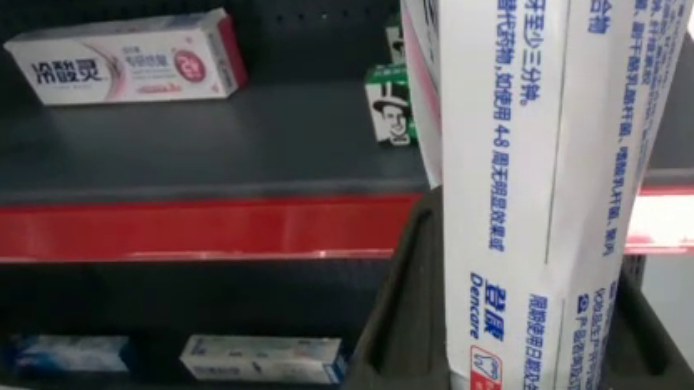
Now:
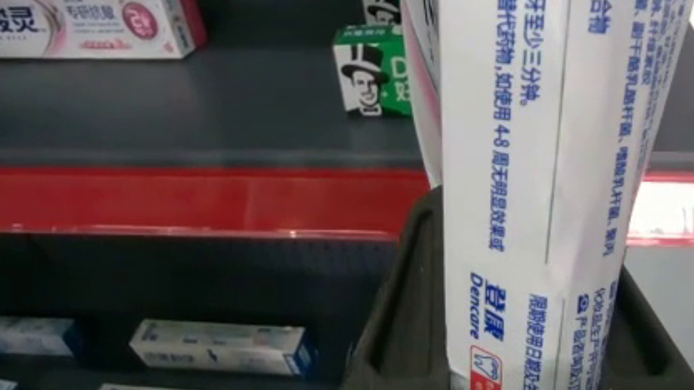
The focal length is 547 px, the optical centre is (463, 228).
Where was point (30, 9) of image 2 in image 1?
[95, 60]
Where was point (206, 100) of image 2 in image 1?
[250, 136]
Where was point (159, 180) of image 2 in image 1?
[213, 210]
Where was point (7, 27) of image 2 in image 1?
[74, 77]
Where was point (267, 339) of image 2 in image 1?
[307, 350]
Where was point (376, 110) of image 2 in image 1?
[404, 140]
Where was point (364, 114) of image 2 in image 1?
[394, 143]
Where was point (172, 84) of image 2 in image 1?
[218, 121]
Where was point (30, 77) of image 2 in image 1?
[95, 120]
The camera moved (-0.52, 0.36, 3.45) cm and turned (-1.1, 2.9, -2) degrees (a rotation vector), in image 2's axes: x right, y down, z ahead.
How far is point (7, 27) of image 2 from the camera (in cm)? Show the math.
Match in image 1: (74, 77)
Lens distortion: small
Without the rotation = (74, 77) rotated by (1.1, -2.9, 2) degrees = (34, 45)
Shift in x = 34 − 7 = 27 px
Pixels from centre = 34 − 463 = -429 px
Depth = (focal length × move right − pixels from centre × move ahead) ÷ shift = (547 × (-0.52) − (-429) × 3.45) ÷ 27 = (-284.44 − (-1480.05)) ÷ 27 = 1195.61 ÷ 27 = 44.3 cm
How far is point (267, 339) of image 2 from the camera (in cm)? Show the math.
Match in image 1: (307, 350)
Lens distortion: small
Without the rotation = (307, 350) rotated by (1.1, -2.9, 2) degrees = (273, 335)
Shift in x = 273 − 267 = 6 px, too small to triangulate
Depth ≈ 68.7 cm
